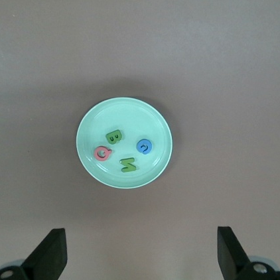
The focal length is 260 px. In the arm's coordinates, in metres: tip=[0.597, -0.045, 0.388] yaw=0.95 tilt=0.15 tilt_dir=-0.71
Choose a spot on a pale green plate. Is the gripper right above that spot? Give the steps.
Pale green plate: at (94, 171)
Where the gripper would land: (154, 117)
Offset right in the image ≈ -0.129 m
Offset up in the image ≈ -0.113 m
Image right, in the arm's axes = (cos(yaw), sin(yaw)) = (cos(0.95), sin(0.95)) = (0.582, 0.813)
Image up, in the arm's axes = (-sin(yaw), cos(yaw)) = (-0.813, 0.582)
Move = offset right × image right + offset up × image up = -0.129 × (0.582, 0.813) + (-0.113) × (-0.813, 0.582) = (0.017, -0.171) m
Target = tip + move = (0.597, -0.045) + (0.017, -0.171) = (0.614, -0.216) m
Length of the move = √(0.017² + (-0.171)²) = 0.172 m
Lined up (within 0.02 m)? 0.172 ≥ 0.02, so no
